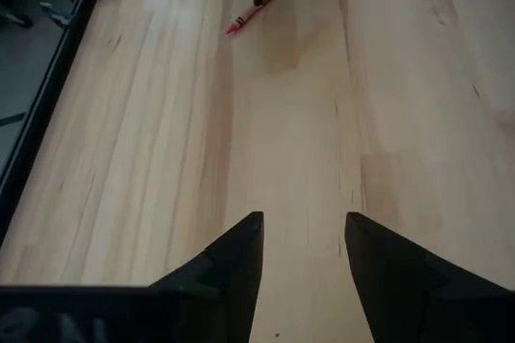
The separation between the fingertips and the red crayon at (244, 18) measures 0.311 meters.
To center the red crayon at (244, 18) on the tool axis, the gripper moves 0.051 meters to the left and 0.102 meters up.
